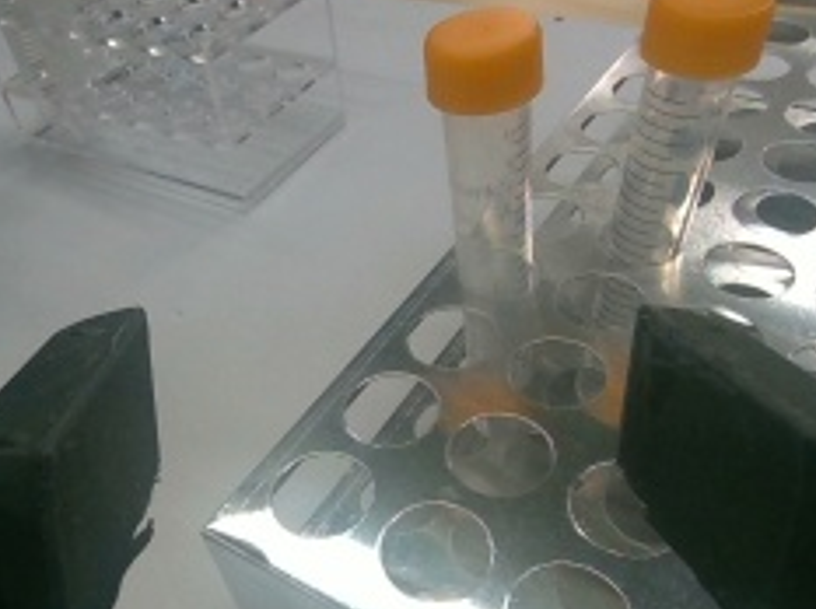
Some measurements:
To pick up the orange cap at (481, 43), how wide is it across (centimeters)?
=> I'd put it at 2.0 centimeters.
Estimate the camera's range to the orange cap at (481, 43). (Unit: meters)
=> Roughly 0.132 meters.
